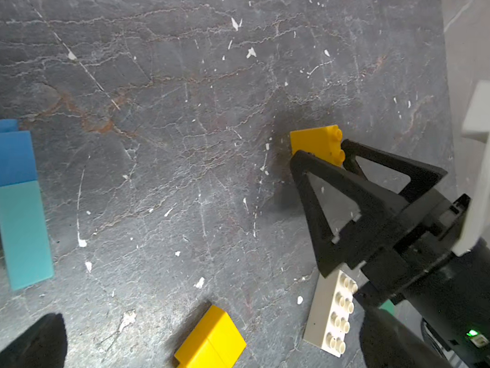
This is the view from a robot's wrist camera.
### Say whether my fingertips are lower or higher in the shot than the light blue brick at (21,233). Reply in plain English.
The fingertips are lower in the shot.

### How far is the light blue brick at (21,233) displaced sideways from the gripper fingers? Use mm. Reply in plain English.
Laterally, the light blue brick at (21,233) lies away from the gripper tips by 76 millimetres left.

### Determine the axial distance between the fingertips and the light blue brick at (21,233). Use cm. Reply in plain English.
Moving straight along its axis, the tool tip reaches the level of the light blue brick at (21,233) after 3.4 centimetres.

